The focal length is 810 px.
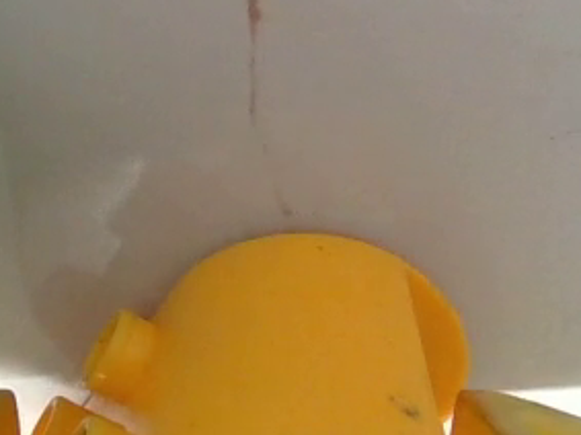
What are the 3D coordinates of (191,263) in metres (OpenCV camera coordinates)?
(-0.011, 0.005, 0.093)

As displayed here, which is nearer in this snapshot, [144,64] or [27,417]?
[144,64]

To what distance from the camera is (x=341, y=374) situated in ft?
0.24

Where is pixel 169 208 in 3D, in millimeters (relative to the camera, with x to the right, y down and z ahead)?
(-14, -1, 89)

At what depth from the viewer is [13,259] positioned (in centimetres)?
9.2

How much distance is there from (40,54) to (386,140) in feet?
0.12

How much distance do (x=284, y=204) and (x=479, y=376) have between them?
3.5cm

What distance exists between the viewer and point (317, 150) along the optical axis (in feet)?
0.28

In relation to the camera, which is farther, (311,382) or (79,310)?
(79,310)

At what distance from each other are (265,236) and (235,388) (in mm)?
23

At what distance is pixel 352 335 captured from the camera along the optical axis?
79mm

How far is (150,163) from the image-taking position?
86 millimetres

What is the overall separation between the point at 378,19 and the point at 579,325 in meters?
0.05

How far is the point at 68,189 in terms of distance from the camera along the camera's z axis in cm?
8.8

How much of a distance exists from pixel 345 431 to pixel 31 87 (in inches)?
1.80

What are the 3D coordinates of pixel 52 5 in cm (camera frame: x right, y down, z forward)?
(-2.3, -2.1, 7.6)

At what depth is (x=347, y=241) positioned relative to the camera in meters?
0.09

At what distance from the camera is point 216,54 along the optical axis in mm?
80

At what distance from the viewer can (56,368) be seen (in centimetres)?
10.1

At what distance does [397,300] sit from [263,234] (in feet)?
0.05
